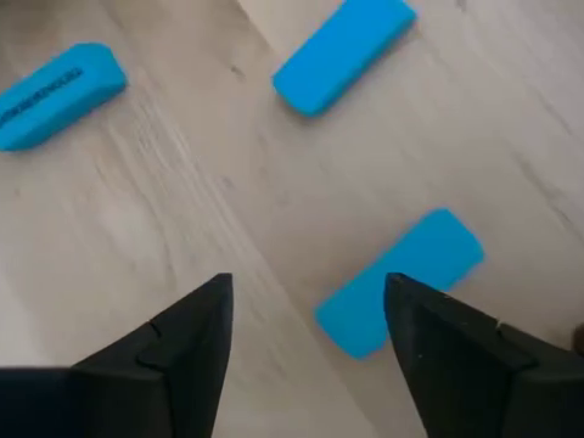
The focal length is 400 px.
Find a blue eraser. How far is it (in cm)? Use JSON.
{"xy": [78, 80], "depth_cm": 15.7}
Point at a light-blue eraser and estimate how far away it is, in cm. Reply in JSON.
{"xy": [368, 23], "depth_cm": 14.3}
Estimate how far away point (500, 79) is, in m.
0.144
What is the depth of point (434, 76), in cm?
14.8
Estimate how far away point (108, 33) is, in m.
0.168
